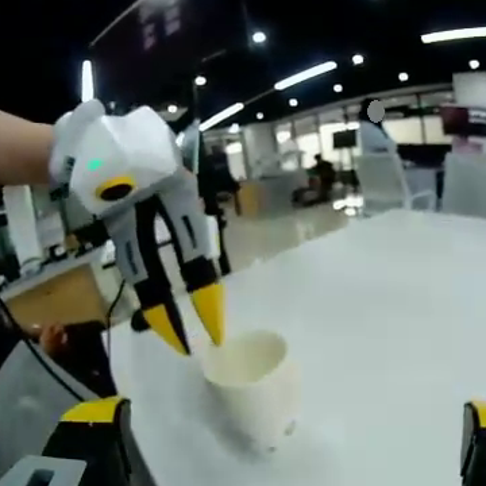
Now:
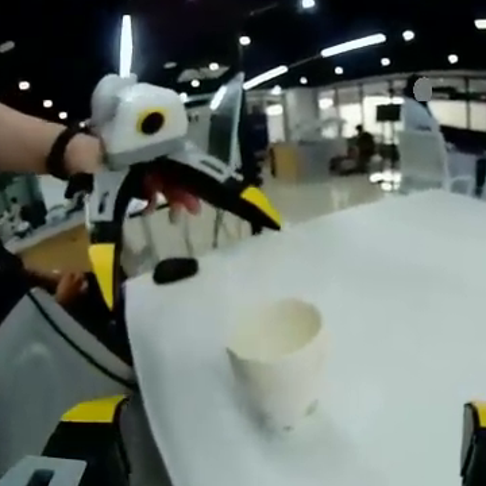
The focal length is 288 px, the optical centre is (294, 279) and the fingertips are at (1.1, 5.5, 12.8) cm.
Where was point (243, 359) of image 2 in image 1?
[222, 387]
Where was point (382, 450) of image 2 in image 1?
[362, 459]
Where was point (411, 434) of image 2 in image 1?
[389, 441]
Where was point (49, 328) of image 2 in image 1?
[42, 376]
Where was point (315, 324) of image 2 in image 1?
[280, 350]
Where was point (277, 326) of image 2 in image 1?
[248, 355]
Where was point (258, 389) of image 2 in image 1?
[238, 414]
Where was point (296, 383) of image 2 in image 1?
[274, 405]
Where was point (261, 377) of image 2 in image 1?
[240, 402]
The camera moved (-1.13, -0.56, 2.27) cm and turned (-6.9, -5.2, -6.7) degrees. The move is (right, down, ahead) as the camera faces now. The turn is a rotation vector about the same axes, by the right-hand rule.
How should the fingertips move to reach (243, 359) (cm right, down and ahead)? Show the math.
Match in image 1: (222, 387)
Lens distortion: too large to triangulate
Depth by eye ≈ 18.3 cm
Right of the camera ≈ -3.4 cm
Down from the camera ≈ 5.3 cm
From the fingertips = (right, down, depth) − fingertips = (-3.4, 5.3, 18.3) − (1.1, 5.5, 12.8) = (-4.5, -0.2, 5.5) cm
Between the fingers? no
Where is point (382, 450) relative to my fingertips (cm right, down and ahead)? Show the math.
Match in image 1: (362, 459)
Lens distortion: too large to triangulate
Depth by eye ≈ 21.0 cm
Right of the camera ≈ 7.7 cm
Down from the camera ≈ 14.9 cm
From the fingertips = (right, down, depth) − fingertips = (7.7, 14.9, 21.0) − (1.1, 5.5, 12.8) = (6.6, 9.4, 8.2) cm
Between the fingers? no
